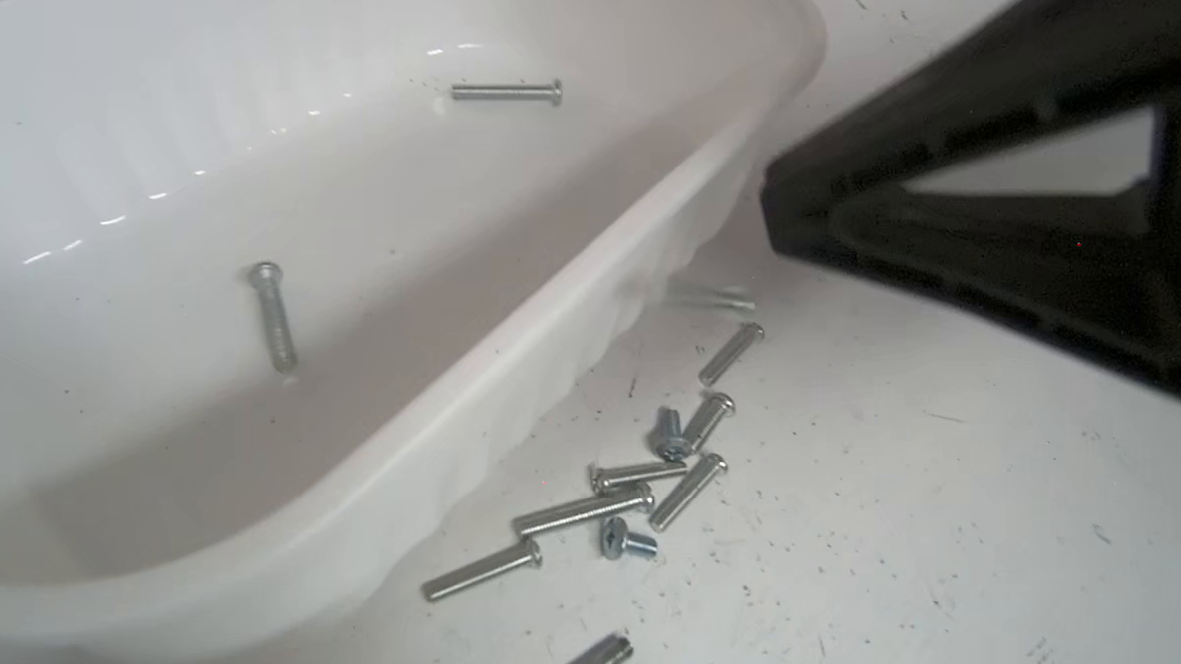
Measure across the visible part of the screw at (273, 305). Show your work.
Actual size ~ 3.4 cm
Opposite edges: (262, 262), (291, 369)
Apparent size = sqrt((291 - 262)**2 + (369 - 262)**2) = 111 px
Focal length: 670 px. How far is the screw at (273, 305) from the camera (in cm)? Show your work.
Distance = focal length * actual size / apparent size = 670 * 3.4 / 111 = 20.5 cm
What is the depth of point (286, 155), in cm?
23.2
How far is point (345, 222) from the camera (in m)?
0.23
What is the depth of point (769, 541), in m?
0.22
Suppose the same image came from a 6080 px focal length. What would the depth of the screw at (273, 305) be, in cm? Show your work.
Distance = focal length * actual size / apparent size = 6080 * 3.4 / 111 = 186.2 cm
